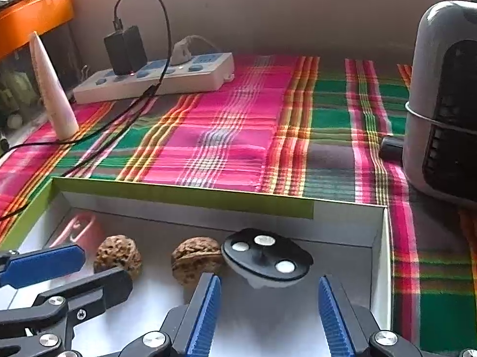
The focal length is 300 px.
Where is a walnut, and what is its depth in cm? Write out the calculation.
Pixel: (196, 256)
Edge pixels: (172, 270), (219, 247)
Apparent span = √((219 - 172)² + (270 - 247)²) = 52 px
Real span ≈ 2.8 cm
Distance from the camera = focal length · real span / apparent span = 300 · 2.8 / 52 = 16.2 cm
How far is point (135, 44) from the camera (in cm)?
35.7
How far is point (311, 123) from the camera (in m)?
0.27
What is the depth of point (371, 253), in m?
0.16
